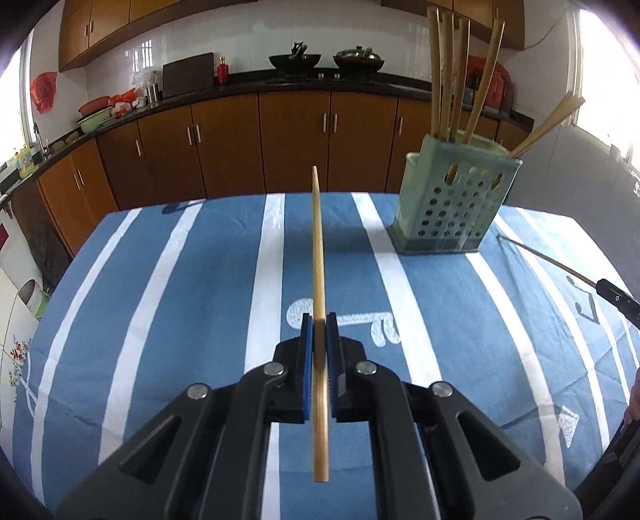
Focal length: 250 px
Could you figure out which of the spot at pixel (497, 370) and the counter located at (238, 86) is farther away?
The counter located at (238, 86)
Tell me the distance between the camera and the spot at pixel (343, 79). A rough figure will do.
Approximately 114 cm
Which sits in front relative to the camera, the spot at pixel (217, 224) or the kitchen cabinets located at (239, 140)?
The spot at pixel (217, 224)
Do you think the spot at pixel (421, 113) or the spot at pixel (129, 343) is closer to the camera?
The spot at pixel (129, 343)
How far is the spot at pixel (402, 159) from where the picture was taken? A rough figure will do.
Approximately 136 cm
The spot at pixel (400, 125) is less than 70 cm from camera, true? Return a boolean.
False
